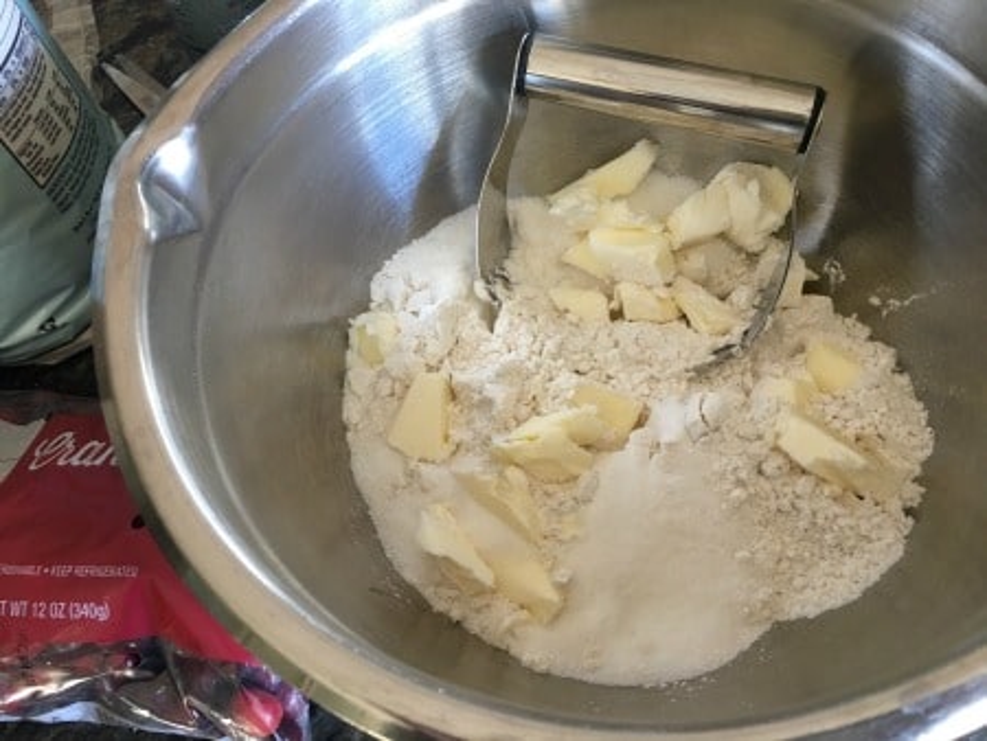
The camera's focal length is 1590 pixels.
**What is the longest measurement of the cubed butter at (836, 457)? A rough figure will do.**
~4 cm

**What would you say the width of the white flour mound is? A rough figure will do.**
~15 cm

